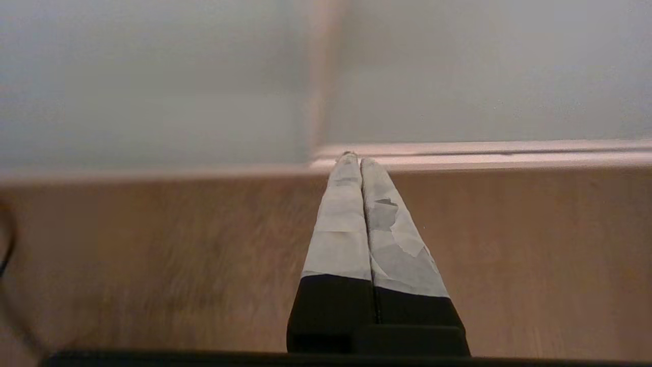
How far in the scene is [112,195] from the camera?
0.75 meters

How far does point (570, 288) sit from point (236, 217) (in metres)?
0.88

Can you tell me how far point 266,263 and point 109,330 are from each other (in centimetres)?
36.7

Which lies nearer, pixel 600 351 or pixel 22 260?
pixel 22 260

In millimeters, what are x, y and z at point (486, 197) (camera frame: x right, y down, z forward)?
(416, 30, 843)

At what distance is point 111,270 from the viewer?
28.55 inches

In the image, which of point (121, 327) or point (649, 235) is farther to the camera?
point (649, 235)

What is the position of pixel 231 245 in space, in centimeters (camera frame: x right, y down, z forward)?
(-22.1, 13.9, 75.7)

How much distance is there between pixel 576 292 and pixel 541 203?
9.71 inches

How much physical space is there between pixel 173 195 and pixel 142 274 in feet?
0.62

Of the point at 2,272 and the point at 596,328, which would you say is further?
the point at 596,328

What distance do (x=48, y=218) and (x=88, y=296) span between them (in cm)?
19.9

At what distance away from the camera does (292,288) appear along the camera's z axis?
2.484ft

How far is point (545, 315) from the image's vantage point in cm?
82.4

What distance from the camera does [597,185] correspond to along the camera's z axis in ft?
2.92

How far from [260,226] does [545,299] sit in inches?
29.48

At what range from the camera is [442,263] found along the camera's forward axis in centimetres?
80.8

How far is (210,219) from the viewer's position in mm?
760

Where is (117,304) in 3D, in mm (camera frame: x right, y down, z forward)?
(-465, 263, 718)

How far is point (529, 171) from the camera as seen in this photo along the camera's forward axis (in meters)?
0.87

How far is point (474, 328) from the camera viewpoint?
31.41 inches
